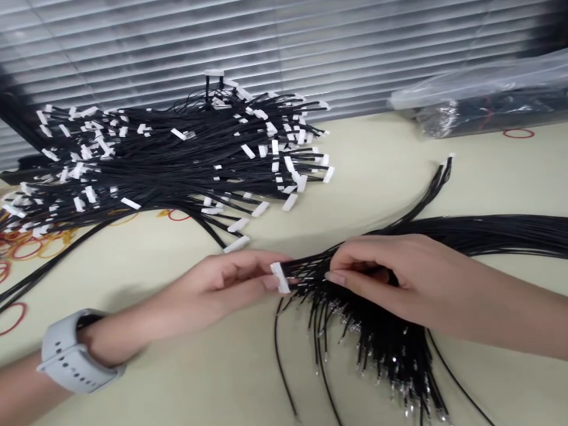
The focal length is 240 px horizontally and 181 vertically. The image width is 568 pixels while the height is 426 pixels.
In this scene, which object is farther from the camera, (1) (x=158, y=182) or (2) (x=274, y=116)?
(2) (x=274, y=116)

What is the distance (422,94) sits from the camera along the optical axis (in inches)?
15.91

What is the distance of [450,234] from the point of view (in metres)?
0.250

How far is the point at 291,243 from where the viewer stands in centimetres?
26.5

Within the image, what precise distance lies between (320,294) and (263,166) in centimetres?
22.7

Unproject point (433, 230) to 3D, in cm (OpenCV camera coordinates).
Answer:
(13.5, 2.0, 25.3)

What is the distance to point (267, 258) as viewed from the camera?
202mm

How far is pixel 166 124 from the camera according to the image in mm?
373

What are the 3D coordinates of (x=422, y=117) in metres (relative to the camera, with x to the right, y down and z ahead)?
(0.239, -0.226, 0.461)

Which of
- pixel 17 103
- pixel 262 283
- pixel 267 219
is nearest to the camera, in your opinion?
pixel 262 283

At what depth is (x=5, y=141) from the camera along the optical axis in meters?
0.467

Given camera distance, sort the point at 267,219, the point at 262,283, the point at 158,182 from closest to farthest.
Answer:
the point at 262,283
the point at 267,219
the point at 158,182

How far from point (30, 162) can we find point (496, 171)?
0.822 metres

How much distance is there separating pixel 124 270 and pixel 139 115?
34.1 centimetres

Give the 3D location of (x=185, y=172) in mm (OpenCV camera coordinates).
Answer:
(-150, -81, 344)

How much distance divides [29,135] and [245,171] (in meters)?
0.494

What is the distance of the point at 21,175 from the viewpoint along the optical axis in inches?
15.72

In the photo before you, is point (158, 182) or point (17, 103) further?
point (17, 103)

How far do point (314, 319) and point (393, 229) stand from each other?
0.433 ft

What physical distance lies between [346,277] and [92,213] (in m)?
0.353

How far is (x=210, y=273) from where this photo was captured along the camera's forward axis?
18.1 centimetres

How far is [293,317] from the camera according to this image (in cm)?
20.8
